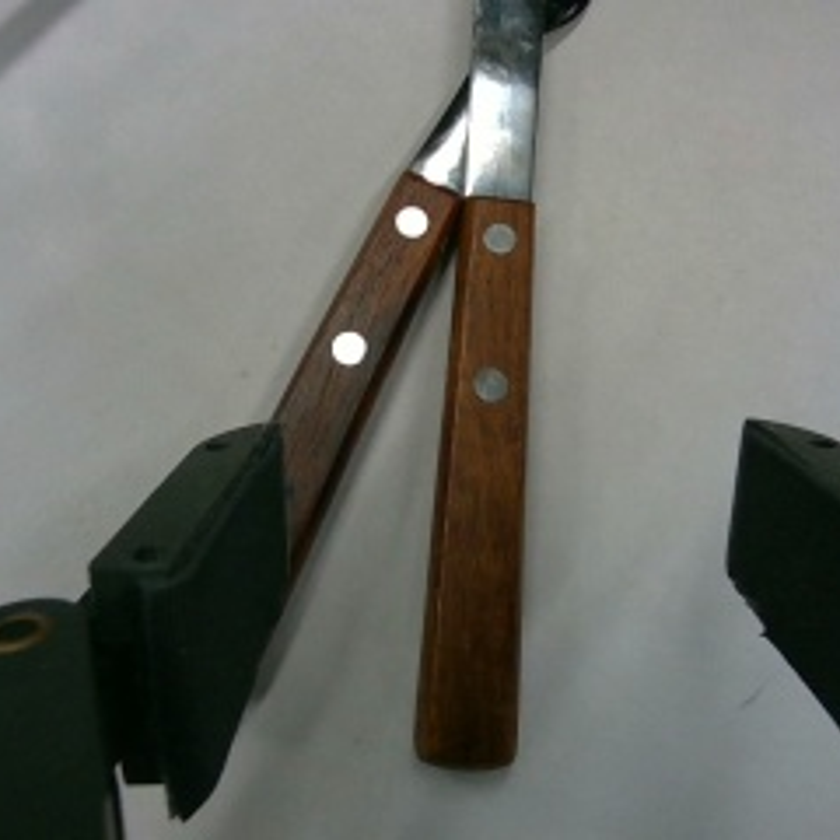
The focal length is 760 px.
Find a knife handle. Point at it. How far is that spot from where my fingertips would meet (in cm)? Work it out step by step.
Where the fingertips would meet: pixel (515, 471), depth ≈ 11.4 cm
Knife handle: pixel (474, 593), depth ≈ 12.4 cm
Forward = object depth - fingertip depth = 12.4 - 11.4 = 1.0 cm
Right of the fingertips ≈ -0.6 cm
Down from the fingertips ≈ 2.1 cm
Distance = sqrt(forward^2 + right^2 + down^2) = sqrt(1.0^2 + (-0.6)^2 + 2.1^2) = 2.4 cm
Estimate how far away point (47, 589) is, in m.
0.126
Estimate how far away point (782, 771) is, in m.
0.130
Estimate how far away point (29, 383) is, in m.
0.134
